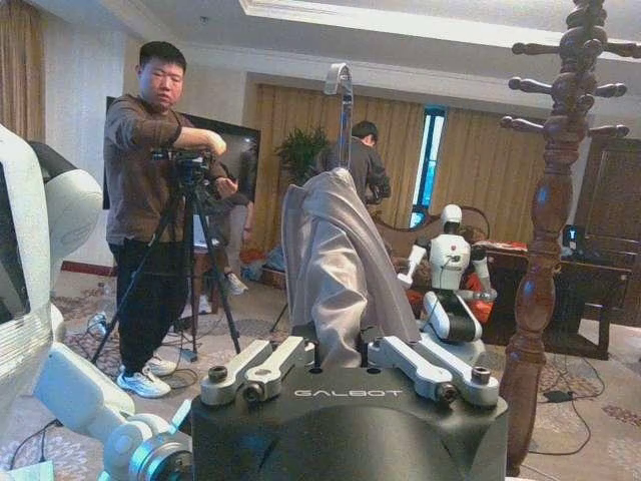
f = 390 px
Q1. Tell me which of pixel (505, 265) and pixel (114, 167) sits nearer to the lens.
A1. pixel (114, 167)

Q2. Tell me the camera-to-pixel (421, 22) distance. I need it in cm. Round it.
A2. 324

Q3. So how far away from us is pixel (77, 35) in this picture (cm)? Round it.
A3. 353

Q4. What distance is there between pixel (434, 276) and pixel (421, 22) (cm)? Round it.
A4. 213

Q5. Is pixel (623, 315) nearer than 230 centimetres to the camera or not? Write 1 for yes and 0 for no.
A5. 0

